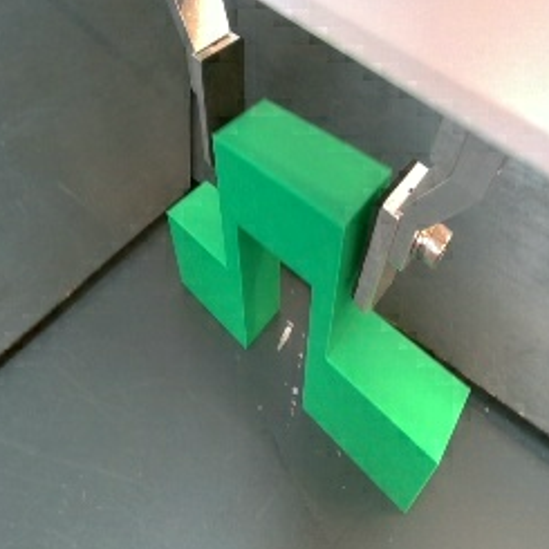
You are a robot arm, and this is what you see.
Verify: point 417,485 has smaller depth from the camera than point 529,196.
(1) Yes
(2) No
(1)

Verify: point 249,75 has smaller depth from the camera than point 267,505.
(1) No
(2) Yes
(1)

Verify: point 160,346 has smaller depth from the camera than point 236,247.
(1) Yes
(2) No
(2)

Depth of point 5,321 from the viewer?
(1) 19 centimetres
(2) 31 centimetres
(1)

